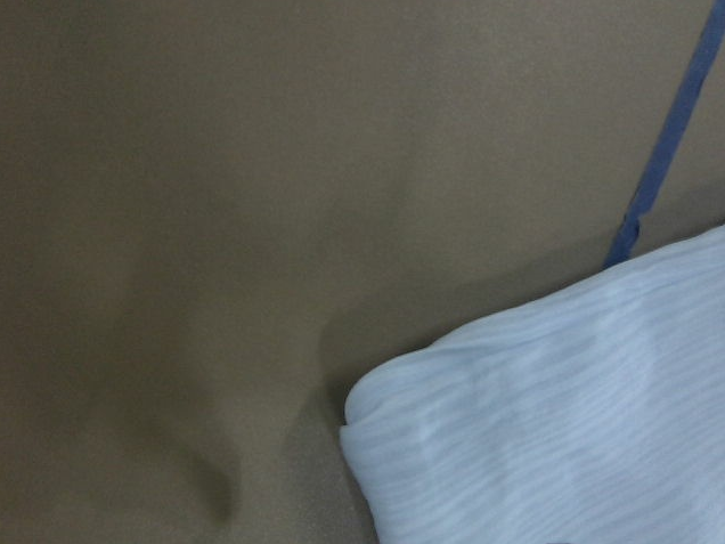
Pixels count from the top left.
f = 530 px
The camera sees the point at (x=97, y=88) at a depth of 13.1 centimetres.
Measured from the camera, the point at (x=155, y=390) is 13.9 centimetres away.
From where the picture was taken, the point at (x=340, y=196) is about 15.2 centimetres away.
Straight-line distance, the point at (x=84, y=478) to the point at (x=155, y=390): 2.8 centimetres.
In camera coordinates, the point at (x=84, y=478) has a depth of 13.6 centimetres.
